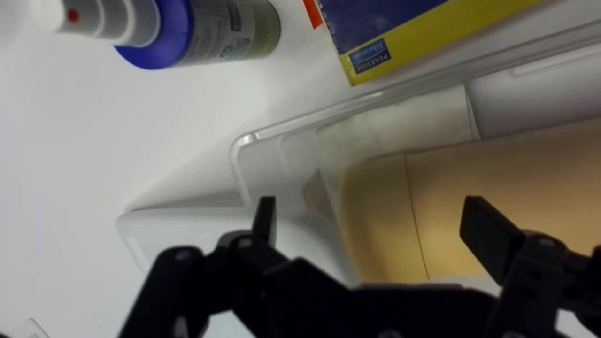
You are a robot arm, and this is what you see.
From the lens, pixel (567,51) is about 236 millimetres away.
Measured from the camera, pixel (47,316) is 532 millimetres away.
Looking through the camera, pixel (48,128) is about 398 millimetres away.
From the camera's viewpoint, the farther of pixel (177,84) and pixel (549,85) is pixel (177,84).
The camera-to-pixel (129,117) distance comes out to 361 millimetres.
